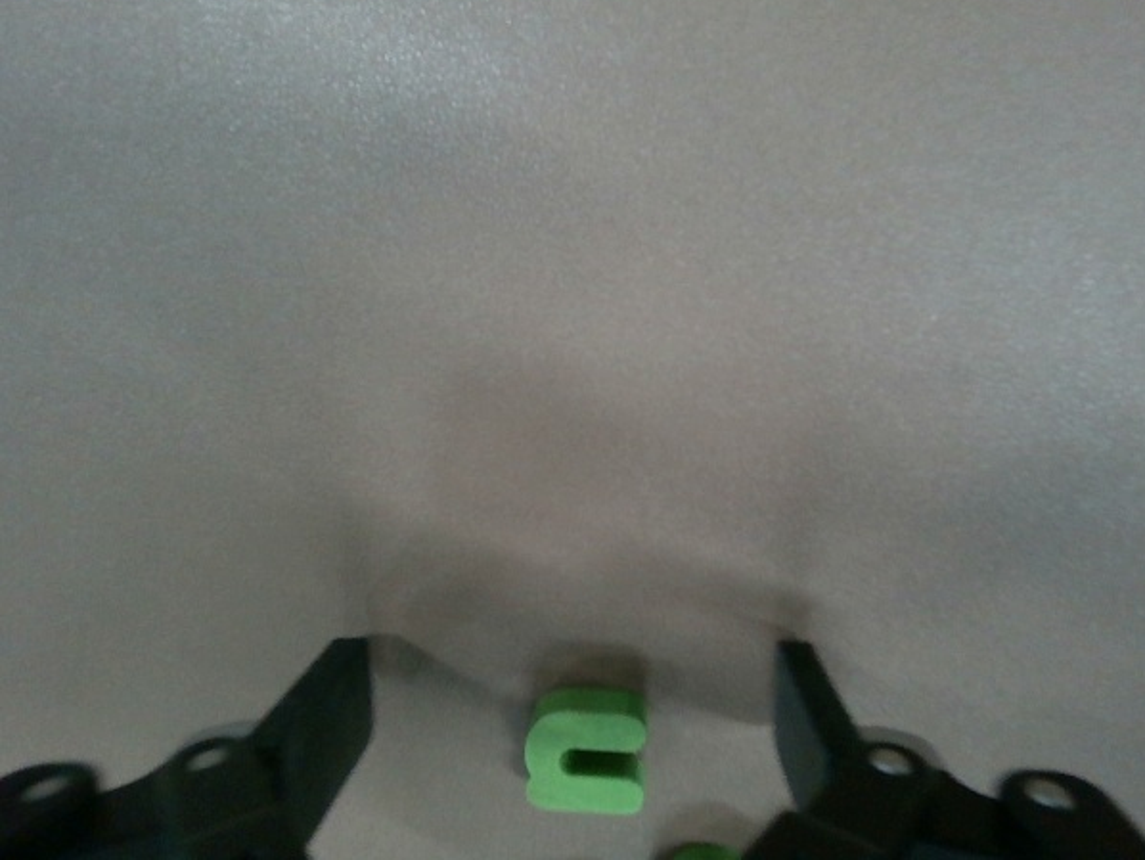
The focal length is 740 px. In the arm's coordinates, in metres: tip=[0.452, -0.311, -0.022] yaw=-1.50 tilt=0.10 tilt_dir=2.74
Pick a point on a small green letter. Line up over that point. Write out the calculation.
Small green letter: pixel (588, 730)
Spot straight below the gripper: (572, 689)
Offset right in the image ≈ 0.006 m
Offset up in the image ≈ 0.002 m
Image right, in the arm's axes = (cos(yaw), sin(yaw)) = (cos(-1.50), sin(-1.50)) = (0.071, -0.997)
Image up, in the arm's axes = (-sin(yaw), cos(yaw)) = (0.997, 0.071)
Move = offset right × image right + offset up × image up = 0.006 × (0.071, -0.997) + 0.002 × (0.997, 0.071) = (0.002, -0.006) m
New position = tip + move = (0.452, -0.311) + (0.002, -0.006) = (0.454, -0.317) m
Distance to move = √(0.002² + (-0.006)²) = 0.006 m
Lined up already (within 0.02 m)? 0.006 < 0.02, so yes
